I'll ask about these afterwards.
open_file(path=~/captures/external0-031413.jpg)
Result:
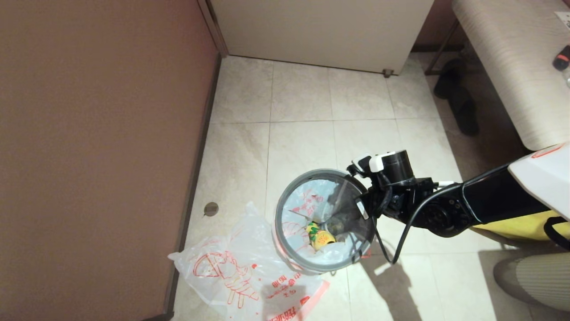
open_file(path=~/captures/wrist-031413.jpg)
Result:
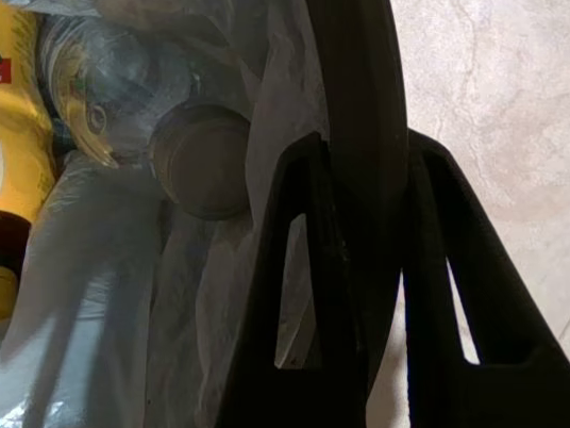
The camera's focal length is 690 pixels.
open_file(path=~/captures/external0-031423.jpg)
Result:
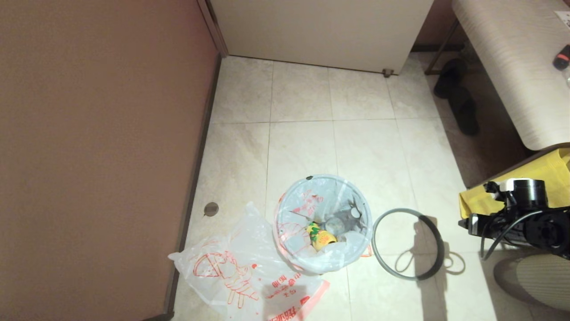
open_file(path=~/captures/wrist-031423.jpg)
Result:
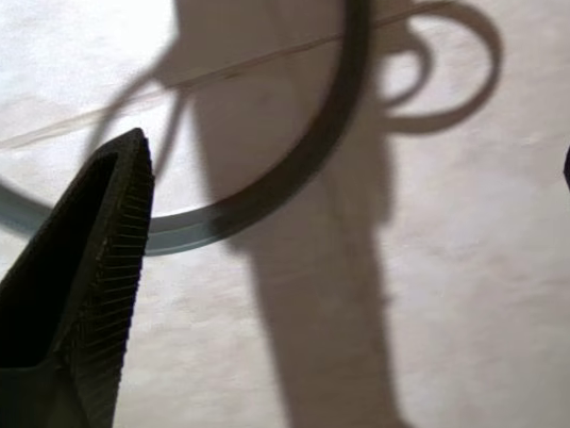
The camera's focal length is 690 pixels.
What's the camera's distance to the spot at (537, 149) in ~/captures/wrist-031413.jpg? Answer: Approximately 17.7 inches
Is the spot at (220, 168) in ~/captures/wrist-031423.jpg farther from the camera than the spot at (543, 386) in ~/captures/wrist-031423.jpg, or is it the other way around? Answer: The spot at (543, 386) in ~/captures/wrist-031423.jpg
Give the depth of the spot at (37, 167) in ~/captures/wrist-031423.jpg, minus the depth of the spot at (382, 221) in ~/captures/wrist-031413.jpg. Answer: 10.9 inches
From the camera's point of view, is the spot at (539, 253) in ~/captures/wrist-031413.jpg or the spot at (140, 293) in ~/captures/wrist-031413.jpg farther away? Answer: The spot at (539, 253) in ~/captures/wrist-031413.jpg
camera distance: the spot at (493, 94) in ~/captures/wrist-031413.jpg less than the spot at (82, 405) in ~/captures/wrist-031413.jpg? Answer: No
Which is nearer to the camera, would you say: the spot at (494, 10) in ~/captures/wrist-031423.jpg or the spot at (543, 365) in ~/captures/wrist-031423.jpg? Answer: The spot at (494, 10) in ~/captures/wrist-031423.jpg
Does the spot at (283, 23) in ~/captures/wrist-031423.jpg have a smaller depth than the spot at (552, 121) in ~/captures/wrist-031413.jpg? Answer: Yes
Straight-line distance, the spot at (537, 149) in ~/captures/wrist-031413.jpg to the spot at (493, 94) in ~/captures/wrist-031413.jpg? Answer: Approximately 2.0 inches
